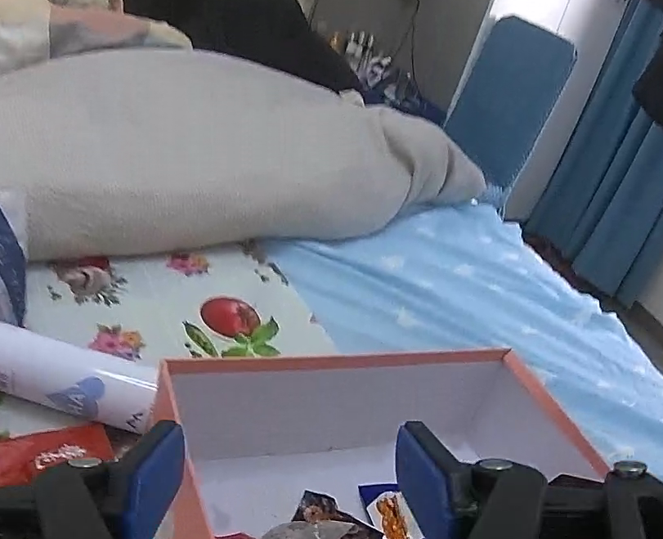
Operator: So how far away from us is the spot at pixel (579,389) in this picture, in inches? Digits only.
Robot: 29.7
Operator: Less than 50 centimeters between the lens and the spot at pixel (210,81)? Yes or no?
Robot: no
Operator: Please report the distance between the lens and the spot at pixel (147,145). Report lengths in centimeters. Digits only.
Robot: 78.3
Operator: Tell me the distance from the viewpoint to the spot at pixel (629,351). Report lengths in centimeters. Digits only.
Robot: 94.0
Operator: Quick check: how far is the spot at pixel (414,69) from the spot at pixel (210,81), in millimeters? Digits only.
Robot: 1471
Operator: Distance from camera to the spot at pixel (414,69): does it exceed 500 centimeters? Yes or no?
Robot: no
